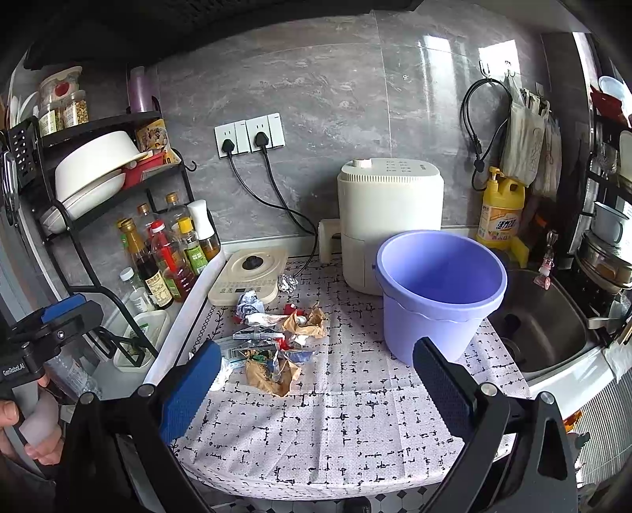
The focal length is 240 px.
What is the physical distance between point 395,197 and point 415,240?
79 mm

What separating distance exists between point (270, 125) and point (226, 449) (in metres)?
0.655

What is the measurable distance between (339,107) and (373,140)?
115mm

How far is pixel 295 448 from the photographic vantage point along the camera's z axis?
0.883ft

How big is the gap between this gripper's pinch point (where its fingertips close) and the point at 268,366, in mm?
230

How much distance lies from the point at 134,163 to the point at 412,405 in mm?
662

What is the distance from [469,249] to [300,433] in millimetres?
390

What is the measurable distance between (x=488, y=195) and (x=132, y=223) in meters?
0.894

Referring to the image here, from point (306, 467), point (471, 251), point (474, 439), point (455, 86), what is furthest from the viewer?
point (455, 86)

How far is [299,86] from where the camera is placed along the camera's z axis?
1.484 ft

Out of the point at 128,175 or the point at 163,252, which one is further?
the point at 163,252

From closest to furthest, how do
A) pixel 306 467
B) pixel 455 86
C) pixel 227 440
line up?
pixel 306 467 → pixel 227 440 → pixel 455 86

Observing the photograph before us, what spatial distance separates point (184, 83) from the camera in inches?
16.81

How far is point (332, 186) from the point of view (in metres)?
0.597

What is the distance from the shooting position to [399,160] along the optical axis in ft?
1.575

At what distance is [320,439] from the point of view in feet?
0.905

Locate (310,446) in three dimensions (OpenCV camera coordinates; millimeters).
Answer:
(-7, 241, 271)

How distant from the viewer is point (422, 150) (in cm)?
52.2

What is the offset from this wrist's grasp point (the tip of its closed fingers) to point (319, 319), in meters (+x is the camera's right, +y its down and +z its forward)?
(0.006, 0.053, 0.309)

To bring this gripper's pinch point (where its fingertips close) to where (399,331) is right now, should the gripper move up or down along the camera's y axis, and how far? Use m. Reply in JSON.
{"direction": "down", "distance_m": 0.050}

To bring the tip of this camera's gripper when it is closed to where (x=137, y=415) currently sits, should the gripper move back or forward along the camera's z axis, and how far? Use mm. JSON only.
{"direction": "back", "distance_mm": 78}

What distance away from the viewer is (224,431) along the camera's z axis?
0.962ft

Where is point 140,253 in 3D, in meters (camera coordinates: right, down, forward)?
(-0.424, -0.041, 0.477)

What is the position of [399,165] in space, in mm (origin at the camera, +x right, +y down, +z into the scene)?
(164, -208, 428)

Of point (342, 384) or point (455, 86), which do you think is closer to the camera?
point (342, 384)

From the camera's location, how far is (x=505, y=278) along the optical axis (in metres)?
0.254

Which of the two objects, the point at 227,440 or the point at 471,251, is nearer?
the point at 227,440
